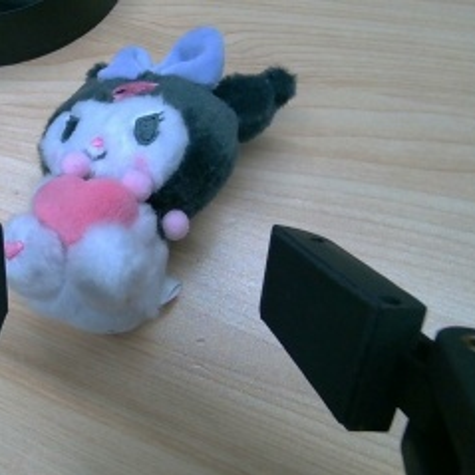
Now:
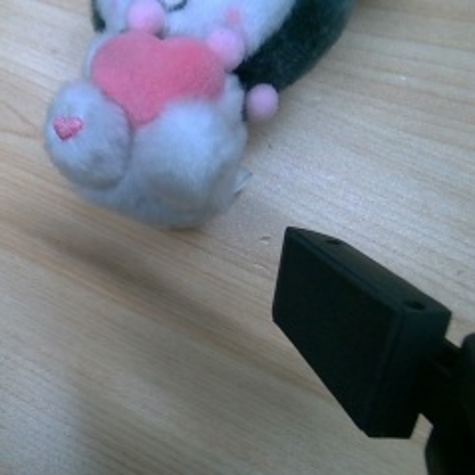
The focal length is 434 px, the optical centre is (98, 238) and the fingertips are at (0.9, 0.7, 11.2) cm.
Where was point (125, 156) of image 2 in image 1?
[61, 270]
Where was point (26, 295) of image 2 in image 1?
out of view
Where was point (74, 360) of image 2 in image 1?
[29, 469]
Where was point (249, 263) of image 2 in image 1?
[188, 364]
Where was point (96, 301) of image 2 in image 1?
[50, 408]
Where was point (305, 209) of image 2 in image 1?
[232, 312]
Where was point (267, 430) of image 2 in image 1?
out of view
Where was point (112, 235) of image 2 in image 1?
[65, 345]
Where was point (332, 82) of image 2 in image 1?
[243, 207]
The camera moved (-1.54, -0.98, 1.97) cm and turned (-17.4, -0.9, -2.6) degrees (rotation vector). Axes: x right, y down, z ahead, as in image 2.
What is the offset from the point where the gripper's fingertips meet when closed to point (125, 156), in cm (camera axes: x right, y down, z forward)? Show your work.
Match in image 1: (61, 270)
Lens distortion: small
Corrected for the turn = (61, 270) rotated by (17.4, 0.9, 2.6) degrees = (69, 135)
Parallax in x = 69 - 125 = -56 px
Pixels from centre = 69 - 98 = -29 px
Depth = (focal length * move right - pixels from centre * move ahead) / parallax = (434 * (-1.54) - (-29) * 1.97) / (-56) = (-668.36 - (-57.13)) / (-56) = -611.23 / (-56) = 10.9 cm
Right of the camera = (x - centre x) * depth / focal length = (125 - 98) * 10.9 / 434 = 0.7 cm
Down from the camera = (y - centre y) * depth / focal length = (156 - 238) * 10.9 / 434 = -2.1 cm
From the fingertips = (right, down, depth) - fingertips = (0.7, -2.1, 10.9) - (0.9, 0.7, 11.2) = (-0.2, -2.8, -0.3) cm
Between the fingers? no
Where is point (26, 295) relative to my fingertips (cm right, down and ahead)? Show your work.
Match in image 1: out of view, so can't triangulate
Estimated depth ≈ 14.6 cm
Right of the camera = (x - centre x) * depth / focal length = (26 - 98) * 14.6 / 434 = -2.4 cm
Down from the camera = (y - centre y) * depth / focal length = (295 - 238) * 14.6 / 434 = 1.9 cm
From the fingertips = (right, down, depth) - fingertips = (-2.4, 1.9, 14.6) - (0.9, 0.7, 11.2) = (-3.3, 1.2, 3.4) cm
Between the fingers? no
